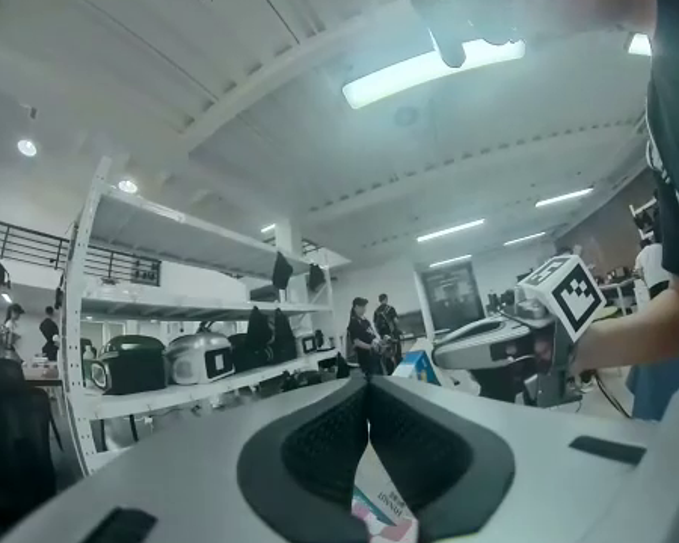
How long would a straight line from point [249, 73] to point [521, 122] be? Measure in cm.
Straight line: 275.8 cm.
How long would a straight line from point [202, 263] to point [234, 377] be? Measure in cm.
Straight line: 101.7 cm.
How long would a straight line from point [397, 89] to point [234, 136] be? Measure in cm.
Straight line: 142.0 cm.
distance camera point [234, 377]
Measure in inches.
Roughly 44.6 in from the viewpoint.
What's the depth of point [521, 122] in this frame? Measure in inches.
The depth is 71.8 in.
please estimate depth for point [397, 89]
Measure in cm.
I'd say 116.5 cm.
